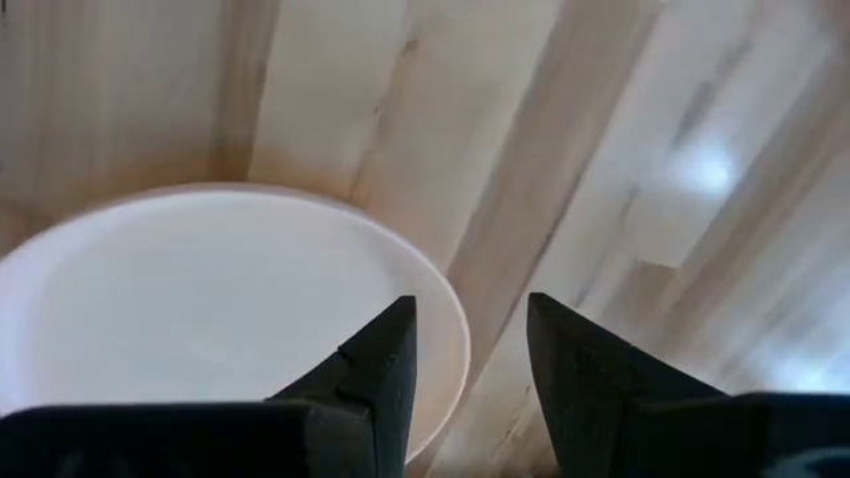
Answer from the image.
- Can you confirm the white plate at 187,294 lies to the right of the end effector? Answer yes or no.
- no
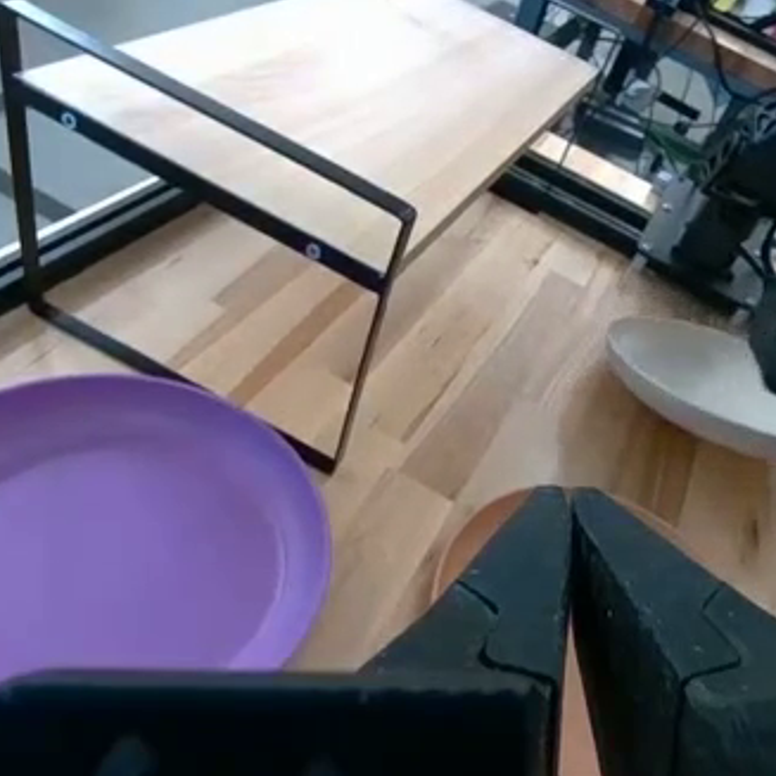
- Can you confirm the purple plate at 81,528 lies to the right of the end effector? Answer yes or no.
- no
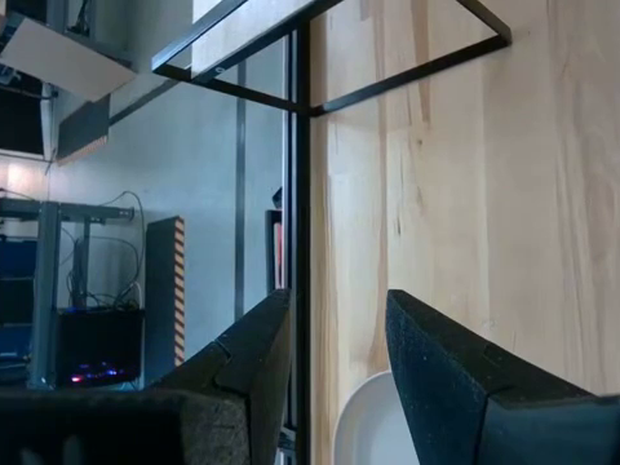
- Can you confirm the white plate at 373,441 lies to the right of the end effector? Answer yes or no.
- yes
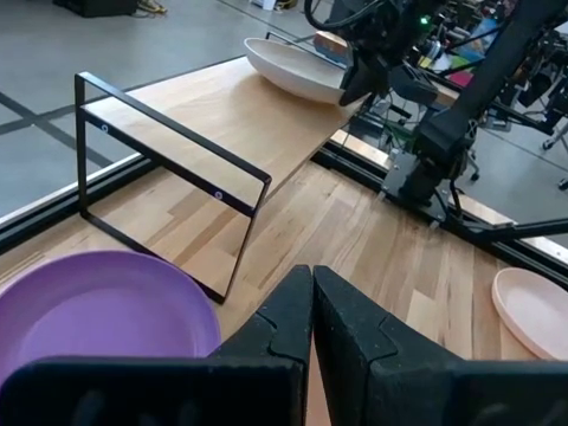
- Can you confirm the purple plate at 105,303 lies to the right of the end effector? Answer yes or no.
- no
